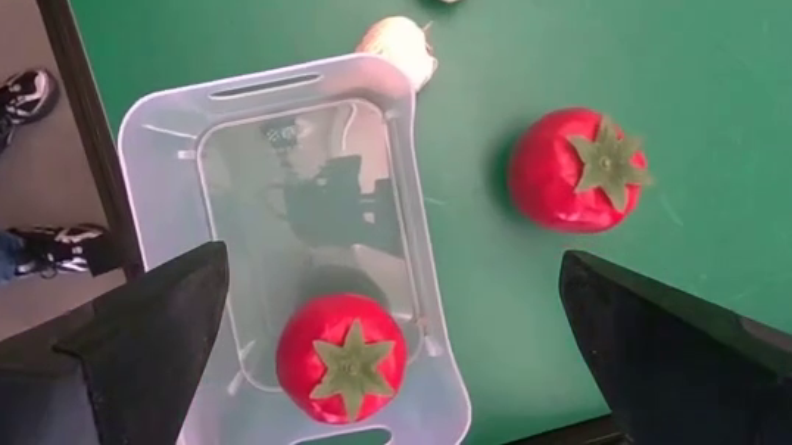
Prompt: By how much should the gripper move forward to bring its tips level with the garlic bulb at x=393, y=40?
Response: 17.7 centimetres in the pointing direction.

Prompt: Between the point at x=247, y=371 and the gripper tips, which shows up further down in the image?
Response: The point at x=247, y=371 is further down in the image.

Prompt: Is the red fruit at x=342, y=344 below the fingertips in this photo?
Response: Yes.

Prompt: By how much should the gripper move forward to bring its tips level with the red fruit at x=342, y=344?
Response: 10.2 centimetres in the pointing direction.

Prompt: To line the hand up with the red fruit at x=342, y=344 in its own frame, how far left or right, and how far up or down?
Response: Go 1.7 centimetres left and 10.5 centimetres down.

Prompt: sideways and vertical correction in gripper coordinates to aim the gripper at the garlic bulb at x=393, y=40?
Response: It's 1.0 centimetres right and 3.7 centimetres up.

